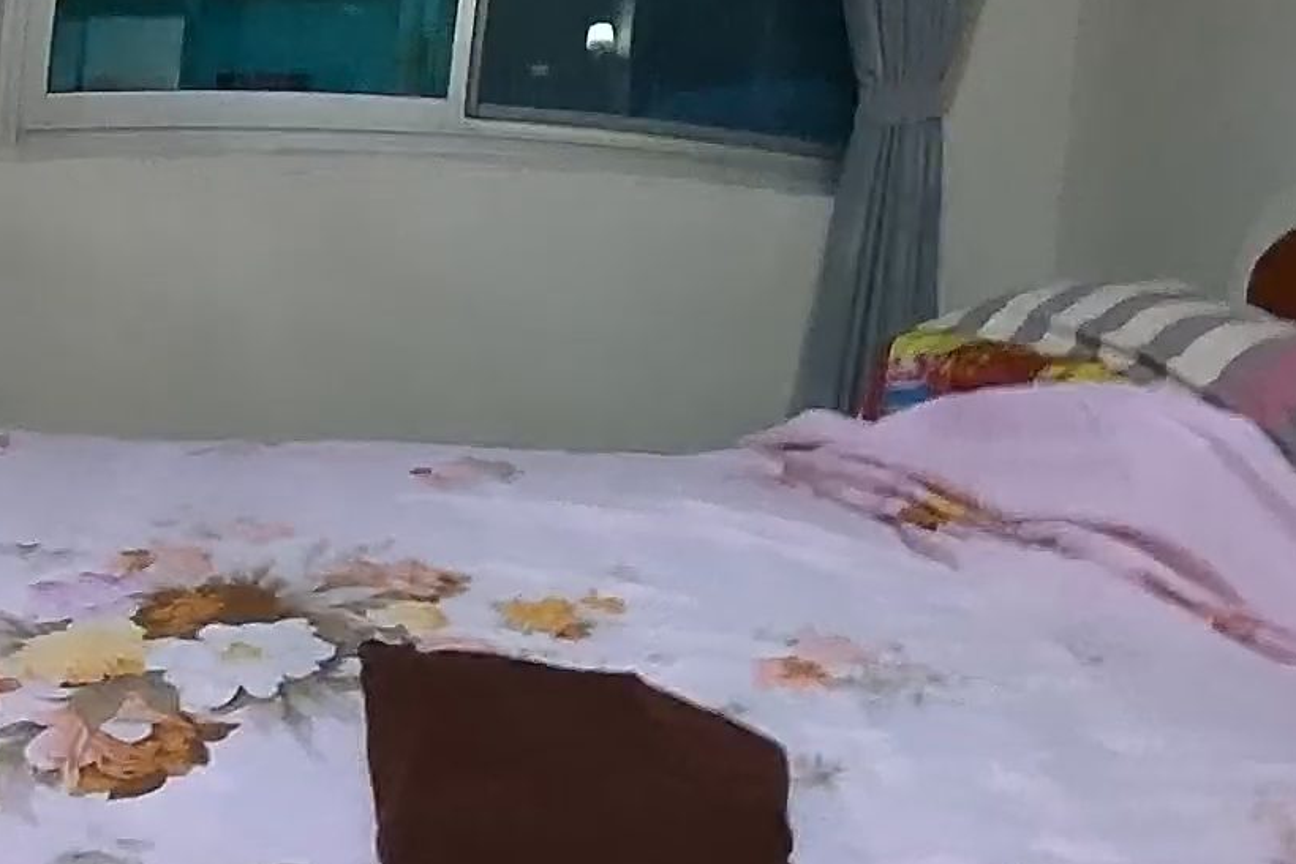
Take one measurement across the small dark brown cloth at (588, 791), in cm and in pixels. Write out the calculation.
Physical span ≈ 23.0 cm
Edge pixels: (377, 802), (787, 782)
Span in pixels = √((787 − 377)² + (802 − 782)²) = 410 px
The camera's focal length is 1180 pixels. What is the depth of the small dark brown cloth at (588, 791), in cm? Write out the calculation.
Distance = focal length × physical span / span in pixels = 1180 × 23.0 / 410 = 66.2 cm
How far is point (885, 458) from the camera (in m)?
1.310
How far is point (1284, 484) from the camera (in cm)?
105.7
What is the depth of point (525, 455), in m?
1.432
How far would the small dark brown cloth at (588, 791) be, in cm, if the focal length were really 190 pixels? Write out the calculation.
Distance = focal length × physical span / span in pixels = 190 × 23.0 / 410 = 10.7 cm
